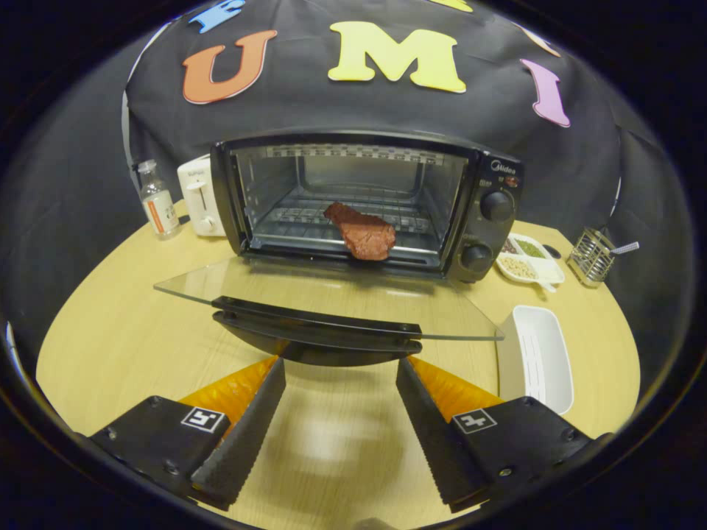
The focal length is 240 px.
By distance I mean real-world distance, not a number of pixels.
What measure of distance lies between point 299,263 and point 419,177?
0.308 metres

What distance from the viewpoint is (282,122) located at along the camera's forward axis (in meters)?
0.487

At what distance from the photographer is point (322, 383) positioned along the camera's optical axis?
188mm

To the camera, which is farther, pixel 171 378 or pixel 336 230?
pixel 336 230

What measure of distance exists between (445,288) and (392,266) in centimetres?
8.6

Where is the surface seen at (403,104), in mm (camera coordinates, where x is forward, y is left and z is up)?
(449, -131, 465)

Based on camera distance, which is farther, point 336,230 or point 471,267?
point 336,230

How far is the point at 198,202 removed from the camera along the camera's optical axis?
0.327 m

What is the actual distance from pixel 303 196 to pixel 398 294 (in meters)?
0.286

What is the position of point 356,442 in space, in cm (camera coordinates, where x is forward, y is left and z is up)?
(13.7, -0.4, -16.4)

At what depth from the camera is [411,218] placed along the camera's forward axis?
1.211ft

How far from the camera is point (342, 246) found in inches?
12.14

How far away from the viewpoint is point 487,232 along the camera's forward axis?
0.237 metres

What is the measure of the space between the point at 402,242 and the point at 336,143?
172mm

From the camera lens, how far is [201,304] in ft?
0.849

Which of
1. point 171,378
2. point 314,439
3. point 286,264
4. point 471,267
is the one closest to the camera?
point 314,439

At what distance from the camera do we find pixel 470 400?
0.083 meters

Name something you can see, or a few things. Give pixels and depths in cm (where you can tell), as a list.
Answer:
- clear bottle (157, 200)
- door handle (318, 331)
- toaster oven (493, 184): 19.8 cm
- food (362, 232): 27.6 cm
- tabletop (110, 346)
